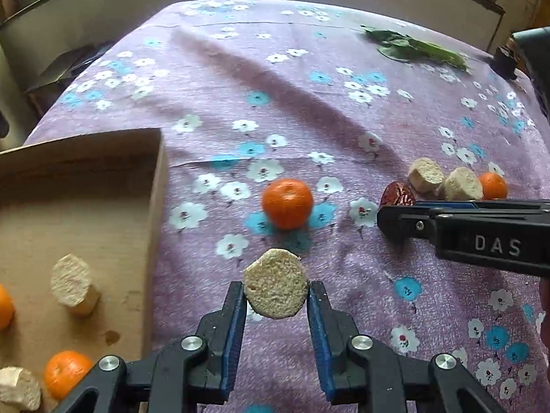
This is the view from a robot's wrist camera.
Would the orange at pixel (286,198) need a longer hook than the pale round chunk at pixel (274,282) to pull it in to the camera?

yes

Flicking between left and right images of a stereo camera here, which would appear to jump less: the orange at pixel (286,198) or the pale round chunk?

the orange

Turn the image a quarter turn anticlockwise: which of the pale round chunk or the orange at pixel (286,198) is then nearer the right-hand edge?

the pale round chunk

